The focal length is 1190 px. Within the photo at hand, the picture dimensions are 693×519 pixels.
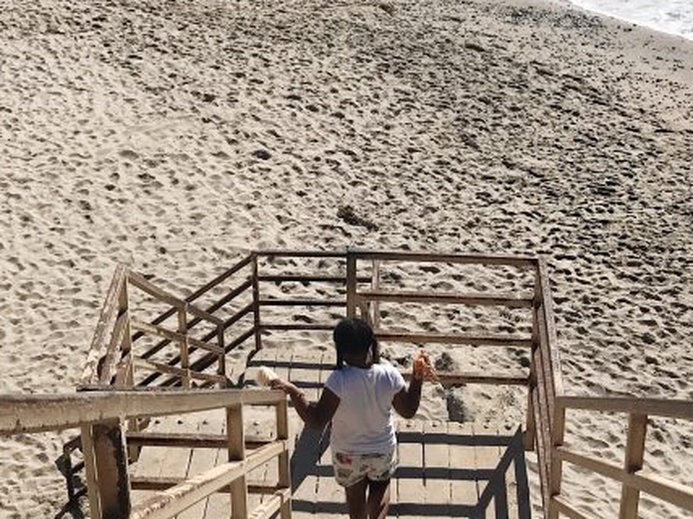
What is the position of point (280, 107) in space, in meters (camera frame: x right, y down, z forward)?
(-0.84, -1.96, 15.22)

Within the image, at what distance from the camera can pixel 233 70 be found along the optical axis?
16.1m

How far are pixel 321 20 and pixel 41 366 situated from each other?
371 inches

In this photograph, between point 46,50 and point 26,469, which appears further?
point 46,50

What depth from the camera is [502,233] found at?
42.3ft

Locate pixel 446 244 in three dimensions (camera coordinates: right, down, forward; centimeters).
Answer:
(104, -16, 1257)

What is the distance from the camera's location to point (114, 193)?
12.9 meters

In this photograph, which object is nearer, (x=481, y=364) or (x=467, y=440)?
(x=467, y=440)

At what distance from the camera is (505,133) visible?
49.6 feet

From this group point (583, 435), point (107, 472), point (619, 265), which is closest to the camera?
point (107, 472)

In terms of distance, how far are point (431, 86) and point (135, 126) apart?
4204 millimetres

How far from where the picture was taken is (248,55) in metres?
16.6

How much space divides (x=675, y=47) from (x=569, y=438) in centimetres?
1044

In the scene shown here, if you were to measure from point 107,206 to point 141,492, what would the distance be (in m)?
5.82

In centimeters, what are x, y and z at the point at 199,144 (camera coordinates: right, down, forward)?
(-174, -137, 1409)

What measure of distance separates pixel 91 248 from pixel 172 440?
17.6ft

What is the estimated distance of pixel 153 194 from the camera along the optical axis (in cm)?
1295

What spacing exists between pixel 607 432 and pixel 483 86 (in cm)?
728

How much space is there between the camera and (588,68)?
1717 centimetres

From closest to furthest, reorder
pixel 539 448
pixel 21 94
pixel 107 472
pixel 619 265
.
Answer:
pixel 107 472 < pixel 539 448 < pixel 619 265 < pixel 21 94

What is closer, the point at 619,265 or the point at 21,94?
the point at 619,265

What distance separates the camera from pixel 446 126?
595 inches

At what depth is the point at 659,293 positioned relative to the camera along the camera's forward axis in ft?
39.9
